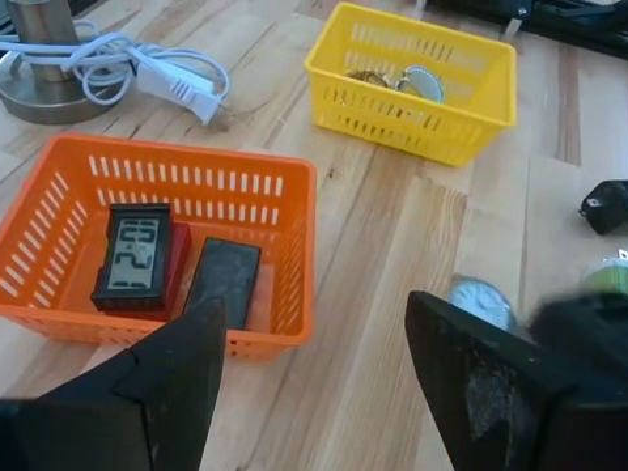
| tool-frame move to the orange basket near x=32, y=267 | Left 0.142 meters / down 0.033 meters / forward 0.105 meters. |
